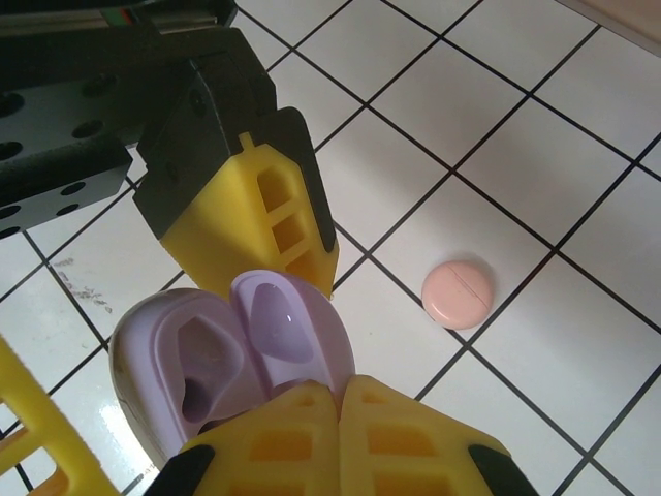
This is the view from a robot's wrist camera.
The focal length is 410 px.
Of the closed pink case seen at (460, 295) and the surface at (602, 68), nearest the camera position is the closed pink case seen at (460, 295).
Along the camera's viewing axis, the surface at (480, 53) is 37 cm out.
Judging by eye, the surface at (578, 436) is 27 cm from the camera.
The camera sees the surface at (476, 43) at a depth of 37 cm.
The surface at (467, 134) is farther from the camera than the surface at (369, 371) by 5 cm.
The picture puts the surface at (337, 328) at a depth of 9 cm.
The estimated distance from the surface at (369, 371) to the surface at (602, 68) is 33 cm.
